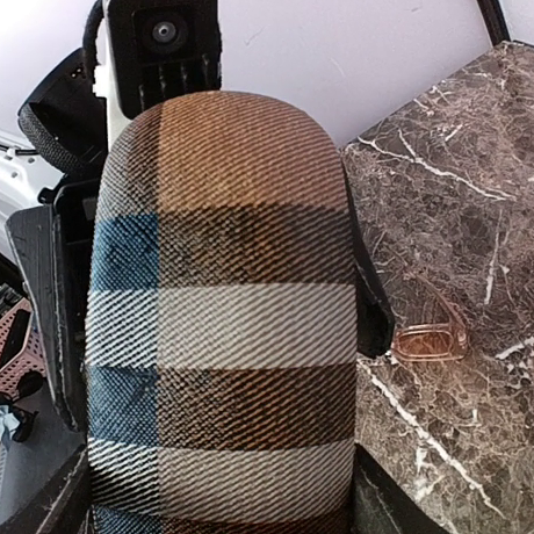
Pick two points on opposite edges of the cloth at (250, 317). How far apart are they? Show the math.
True size ≈ 5.7 cm
Edges: (87, 317), (355, 317)
Size in the image = 355 - 87 = 268 px
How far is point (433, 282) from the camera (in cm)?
35.3
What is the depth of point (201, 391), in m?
0.071
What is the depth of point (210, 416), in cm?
6.9
